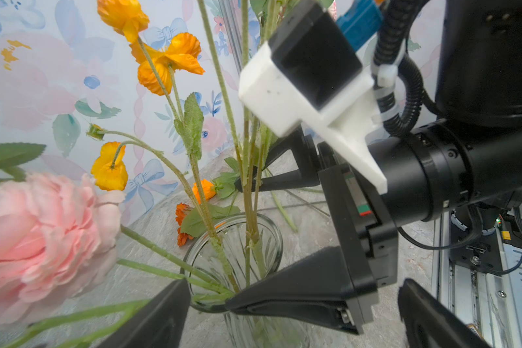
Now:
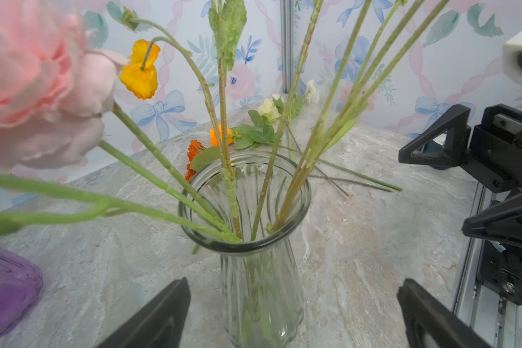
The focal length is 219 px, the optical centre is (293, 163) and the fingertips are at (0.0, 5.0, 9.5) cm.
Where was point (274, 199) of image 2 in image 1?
[258, 247]
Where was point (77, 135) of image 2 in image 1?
[101, 264]
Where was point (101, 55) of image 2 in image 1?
[108, 204]
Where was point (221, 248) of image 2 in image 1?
[221, 310]
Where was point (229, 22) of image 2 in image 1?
[191, 125]
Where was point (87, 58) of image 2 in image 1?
[100, 210]
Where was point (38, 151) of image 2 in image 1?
[80, 287]
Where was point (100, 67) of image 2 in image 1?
[109, 214]
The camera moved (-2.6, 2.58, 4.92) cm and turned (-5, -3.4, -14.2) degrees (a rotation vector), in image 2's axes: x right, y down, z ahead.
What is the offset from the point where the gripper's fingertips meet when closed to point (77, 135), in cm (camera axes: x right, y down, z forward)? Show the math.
Match in image 1: (101, 264)
Lens distortion: small, but non-square pixels can throw off triangulation
Depth ≈ 8.7 cm
Right of the camera = (x - centre x) × depth / focal length = (77 - 293) × 8.7 / 219 = -8.6 cm
Down from the camera = (y - centre y) × depth / focal length = (135 - 163) × 8.7 / 219 = -1.1 cm
Offset = (right, down, depth) - fingertips = (-8.6, -1.1, 8.7) - (0.0, 5.0, 9.5) = (-8.6, -6.1, -0.8) cm
Would the fingertips close on that exact spot? no
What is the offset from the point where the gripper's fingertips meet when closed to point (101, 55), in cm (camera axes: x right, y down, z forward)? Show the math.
Match in image 1: (108, 204)
Lens distortion: small, but non-square pixels can throw off triangulation
Depth ≈ 9.1 cm
Right of the camera ≈ -8.0 cm
Down from the camera ≈ -4.2 cm
Offset = (right, down, depth) - fingertips = (-8.0, -4.2, 9.1) - (0.0, 5.0, 9.5) = (-8.0, -9.2, -0.4) cm
Would the fingertips close on that exact spot? no
